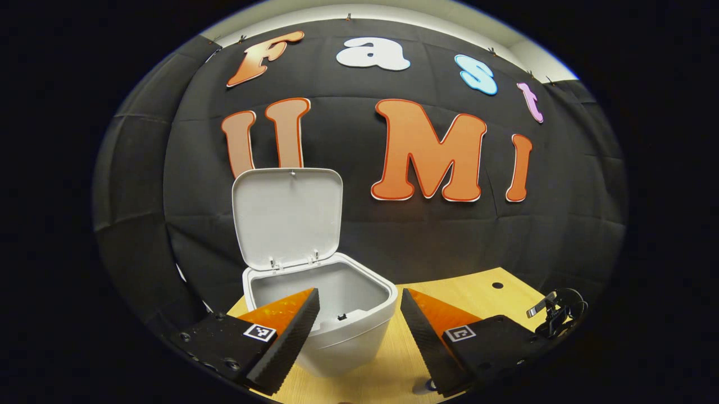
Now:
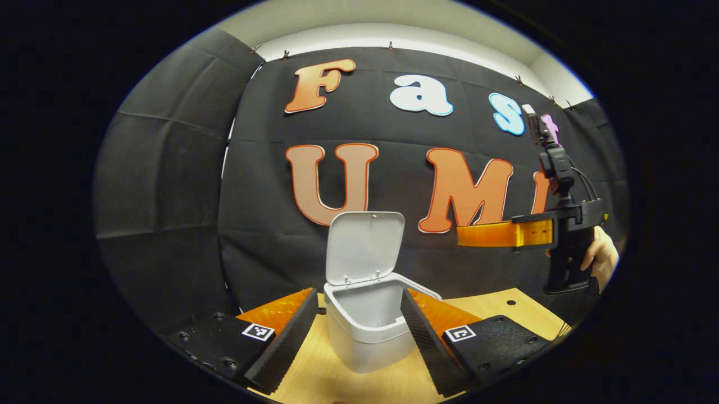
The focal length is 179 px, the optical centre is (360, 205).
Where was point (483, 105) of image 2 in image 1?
[447, 64]
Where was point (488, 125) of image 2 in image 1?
[454, 82]
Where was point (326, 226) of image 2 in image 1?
hidden
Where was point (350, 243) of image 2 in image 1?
[267, 212]
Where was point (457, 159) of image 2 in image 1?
[415, 111]
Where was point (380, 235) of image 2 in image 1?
[308, 201]
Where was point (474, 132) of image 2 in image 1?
[436, 85]
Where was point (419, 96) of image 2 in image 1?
[370, 54]
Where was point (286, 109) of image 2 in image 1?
[228, 83]
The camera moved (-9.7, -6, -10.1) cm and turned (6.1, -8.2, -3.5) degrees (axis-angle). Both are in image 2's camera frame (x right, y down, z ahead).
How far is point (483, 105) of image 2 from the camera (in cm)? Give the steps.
Same point in image 1: (447, 64)
Lens distortion: too large to triangulate
Depth ~ 48.3 cm
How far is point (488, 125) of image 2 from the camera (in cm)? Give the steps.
Same point in image 1: (454, 82)
Lens distortion: too large to triangulate
Depth ~ 49.3 cm
